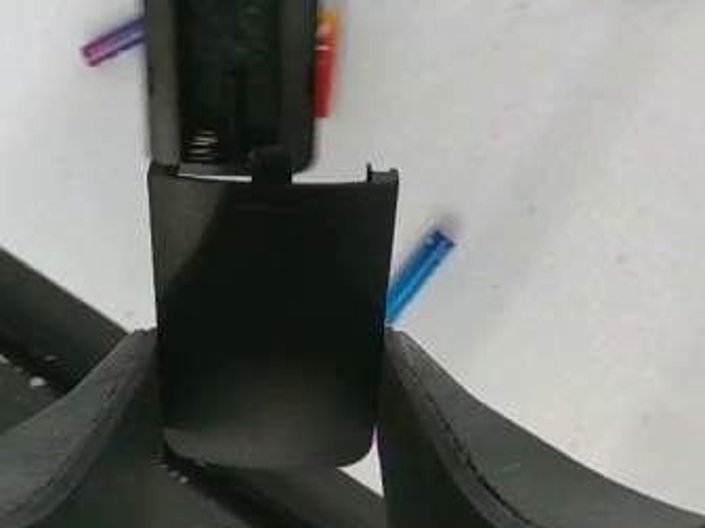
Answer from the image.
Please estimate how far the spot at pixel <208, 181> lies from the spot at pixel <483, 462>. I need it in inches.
around 2.3 in

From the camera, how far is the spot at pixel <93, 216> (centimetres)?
around 35.0 cm

